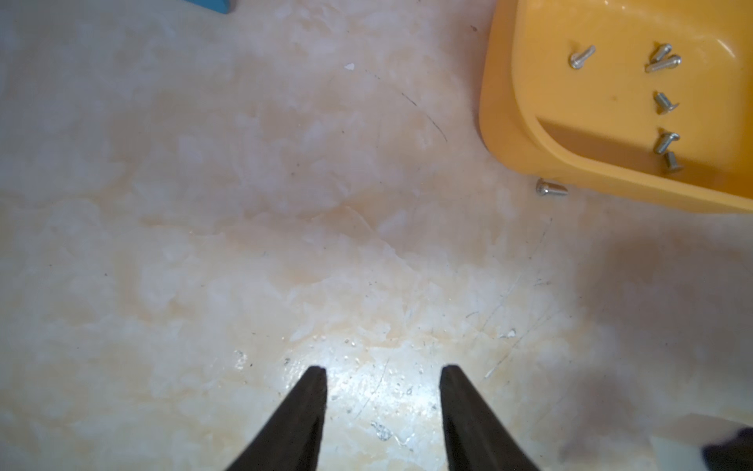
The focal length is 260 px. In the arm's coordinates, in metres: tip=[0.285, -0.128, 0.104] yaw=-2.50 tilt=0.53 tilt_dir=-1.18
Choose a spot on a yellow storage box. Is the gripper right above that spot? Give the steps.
Yellow storage box: at (505, 122)
Going straight down, the gripper lands at: (361, 312)
Offset right in the image ≈ 0.083 m
Offset up in the image ≈ 0.113 m
Image right, in the arm's axes = (cos(yaw), sin(yaw)) = (cos(-2.50), sin(-2.50)) = (-0.801, -0.598)
Image up, in the arm's axes = (-sin(yaw), cos(yaw)) = (0.598, -0.801)
Move = offset right * image right + offset up * image up = 0.083 * (-0.801, -0.598) + 0.113 * (0.598, -0.801) = (0.001, -0.140) m
Goal = tip + move = (0.285, -0.128) + (0.001, -0.140) = (0.286, -0.268) m
Length of the move = sqrt(0.001^2 + (-0.140)^2) = 0.140 m
Lined up (within 0.02 m)? 0.140 >= 0.02, so no
